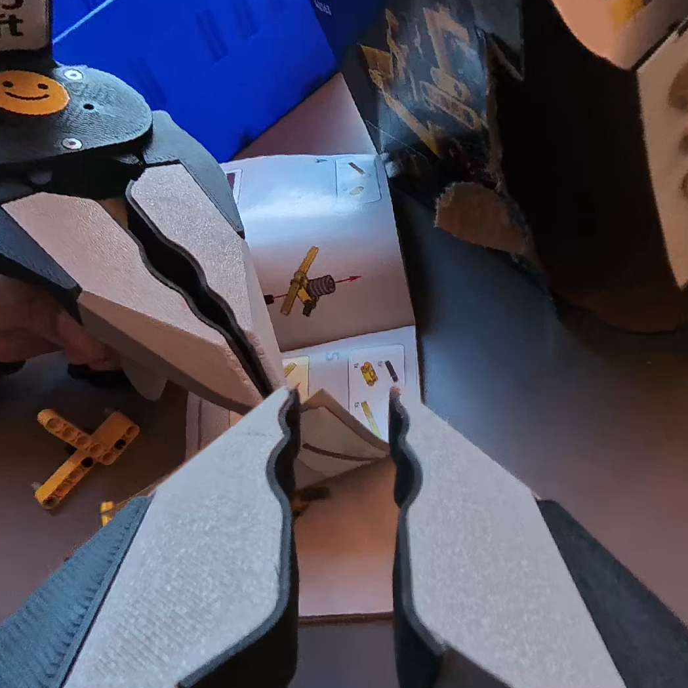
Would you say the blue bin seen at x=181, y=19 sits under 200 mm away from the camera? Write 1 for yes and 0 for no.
0

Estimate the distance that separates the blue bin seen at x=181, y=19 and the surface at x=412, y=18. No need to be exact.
~190 mm

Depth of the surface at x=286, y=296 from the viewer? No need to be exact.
The camera is 245 mm from the surface at x=286, y=296.

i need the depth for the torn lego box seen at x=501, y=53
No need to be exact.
The torn lego box seen at x=501, y=53 sits about 146 mm away.

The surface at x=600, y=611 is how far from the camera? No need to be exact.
It's 68 mm away.

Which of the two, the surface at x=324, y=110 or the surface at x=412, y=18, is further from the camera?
the surface at x=324, y=110

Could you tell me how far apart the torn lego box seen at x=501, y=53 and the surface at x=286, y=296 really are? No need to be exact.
roughly 128 mm

